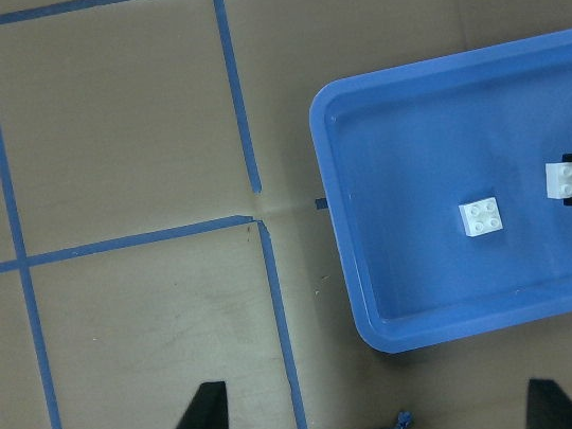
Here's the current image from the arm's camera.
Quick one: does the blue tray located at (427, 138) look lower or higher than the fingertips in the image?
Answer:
Higher.
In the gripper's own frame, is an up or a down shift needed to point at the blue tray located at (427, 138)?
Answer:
Up.
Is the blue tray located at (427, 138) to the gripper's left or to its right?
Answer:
Right.
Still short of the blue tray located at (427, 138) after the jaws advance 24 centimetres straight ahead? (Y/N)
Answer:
Y.
